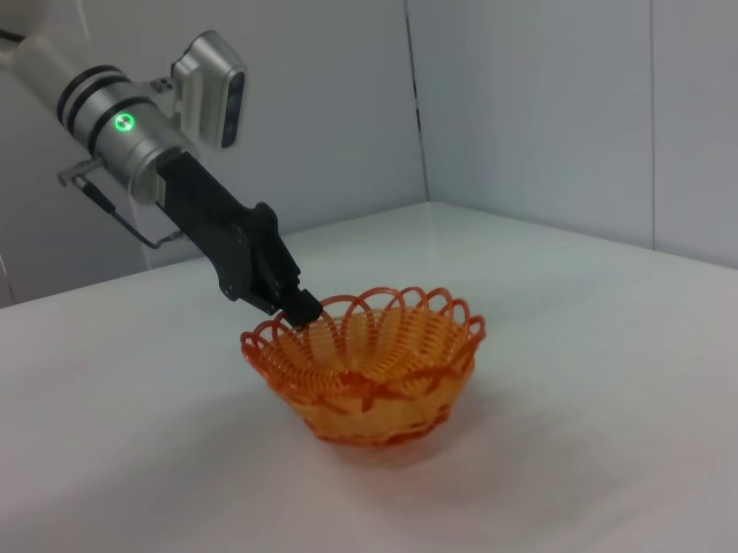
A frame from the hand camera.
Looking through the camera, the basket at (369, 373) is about 44 cm away.
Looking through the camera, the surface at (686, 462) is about 34 cm away.
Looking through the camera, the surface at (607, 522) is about 31 cm away.
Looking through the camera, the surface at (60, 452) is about 44 cm away.
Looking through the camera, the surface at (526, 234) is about 76 cm away.
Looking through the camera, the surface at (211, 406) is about 47 cm away.
